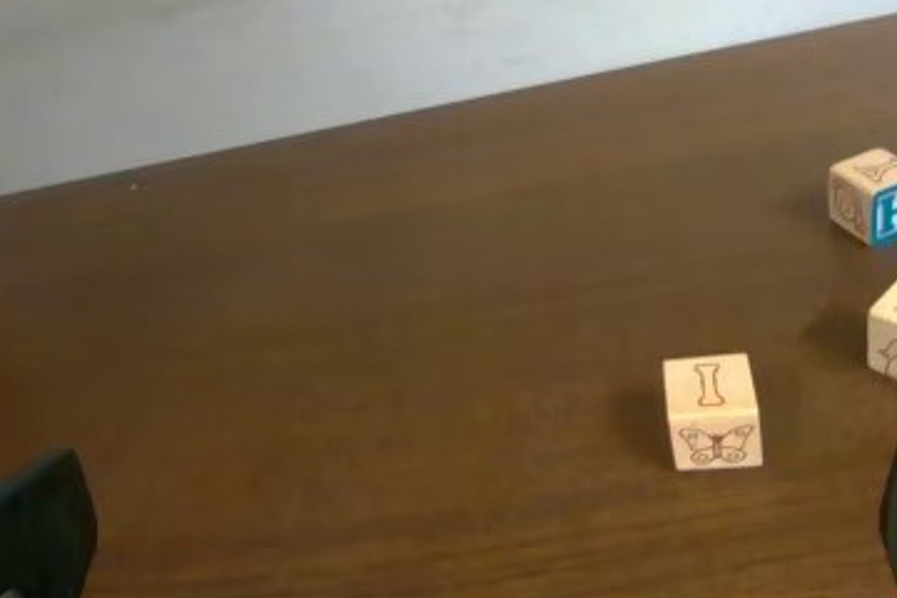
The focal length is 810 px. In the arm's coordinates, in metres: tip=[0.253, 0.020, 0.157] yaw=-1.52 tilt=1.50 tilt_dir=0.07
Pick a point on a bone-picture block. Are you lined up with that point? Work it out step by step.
Bone-picture block: pixel (716, 424)
Going straight down, the gripper lands: below the picture
Offset right in the picture ~ 0.046 m
Offset up in the picture ~ 0.134 m
Picture right, in the arm's axes = (cos(yaw), sin(yaw)) = (cos(-1.52), sin(-1.52)) = (0.051, -0.999)
Picture up, in the arm's axes = (-sin(yaw), cos(yaw)) = (0.999, 0.051)
Move = offset right * picture right + offset up * picture up = 0.046 * (0.051, -0.999) + 0.134 * (0.999, 0.051) = (0.136, -0.039) m
Goal = tip + move = (0.253, 0.020) + (0.136, -0.039) = (0.389, -0.019) m
Distance to move = sqrt(0.136**2 + (-0.039)**2) = 0.141 m
Lined up (within 0.02 m)? 0.141 >= 0.02, so no
